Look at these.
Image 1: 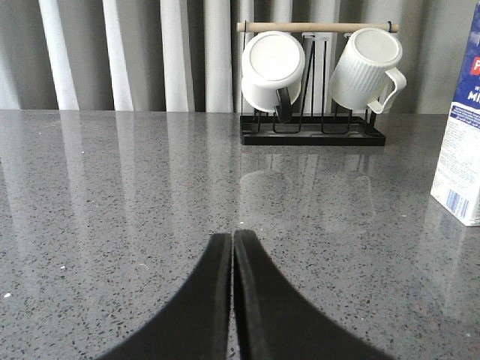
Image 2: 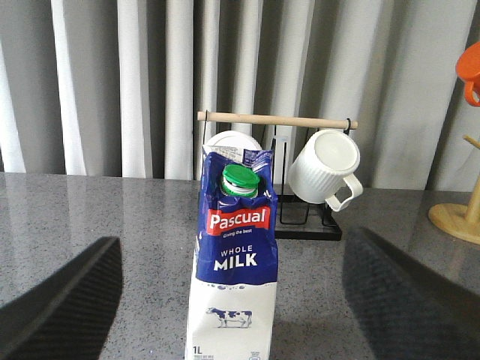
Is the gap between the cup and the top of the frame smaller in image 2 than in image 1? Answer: no
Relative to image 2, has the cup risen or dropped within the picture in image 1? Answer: risen
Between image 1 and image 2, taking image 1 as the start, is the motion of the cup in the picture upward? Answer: no
